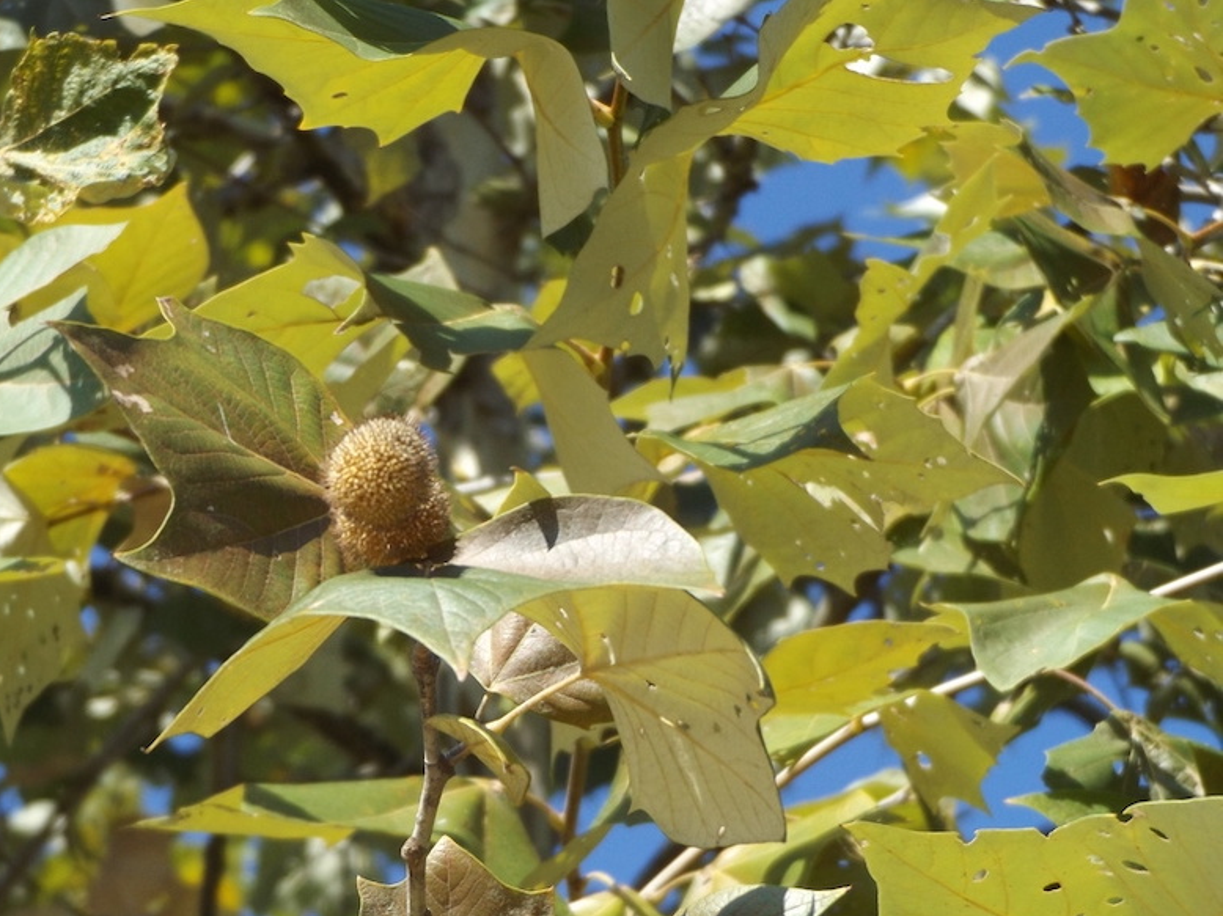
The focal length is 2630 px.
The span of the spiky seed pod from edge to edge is 26 mm.
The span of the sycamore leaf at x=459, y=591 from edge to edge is 116 mm.
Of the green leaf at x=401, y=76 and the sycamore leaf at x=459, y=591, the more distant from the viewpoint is the green leaf.
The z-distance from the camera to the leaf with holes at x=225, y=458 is 585 mm.
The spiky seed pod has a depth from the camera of 575 mm.
